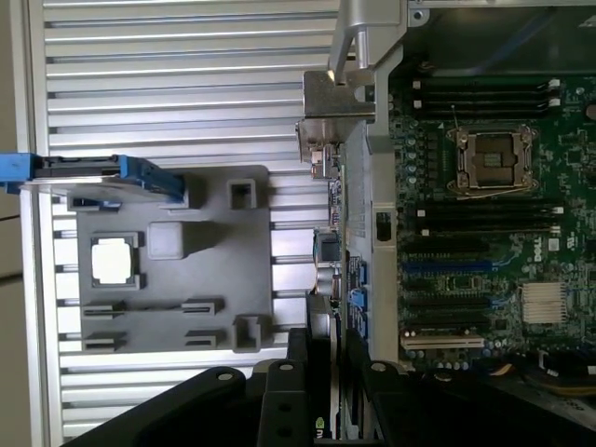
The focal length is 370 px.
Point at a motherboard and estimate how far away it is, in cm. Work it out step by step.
Location: (495, 153)
Edges: (492, 78), (496, 357)
Apparent size = sqrt((496 - 492)^2 + (357 - 78)^2) = 279 px
Physical size ≈ 30.3 cm
Depth = focal length * physical size / apparent size = 370 * 30.3 / 279 = 40.2 cm
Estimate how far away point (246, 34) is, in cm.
41.7
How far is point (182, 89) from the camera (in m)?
0.42
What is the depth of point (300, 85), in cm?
41.8
